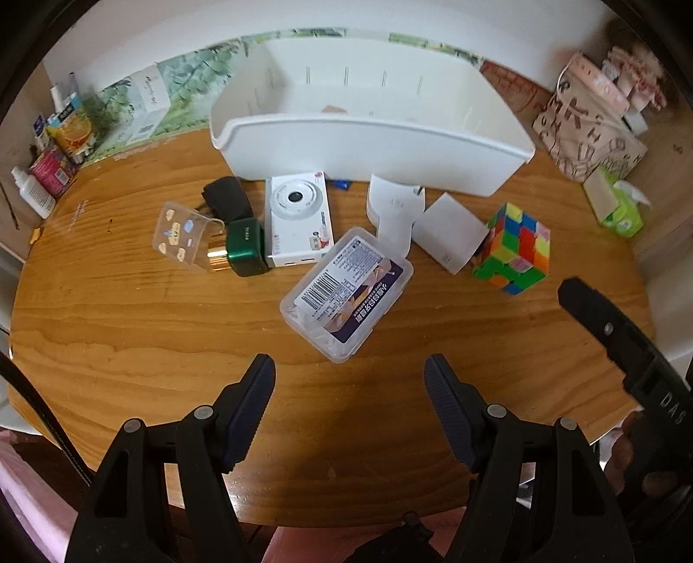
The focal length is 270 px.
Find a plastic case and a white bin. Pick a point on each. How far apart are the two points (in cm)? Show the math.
Plastic case: pixel (338, 303), depth ~ 17.6 cm
White bin: pixel (434, 104), depth ~ 33.0 cm
Gap in the image plane ~ 33.3 cm
Depth gap = 33.0 - 17.6 = 15.4 cm
Straight-line distance = sqrt(gap in the image plane**2 + depth gap**2) = sqrt(33.3**2 + 15.4**2) = 36.7 cm
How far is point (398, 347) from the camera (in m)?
0.204
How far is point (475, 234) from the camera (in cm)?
21.0
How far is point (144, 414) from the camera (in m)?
0.163
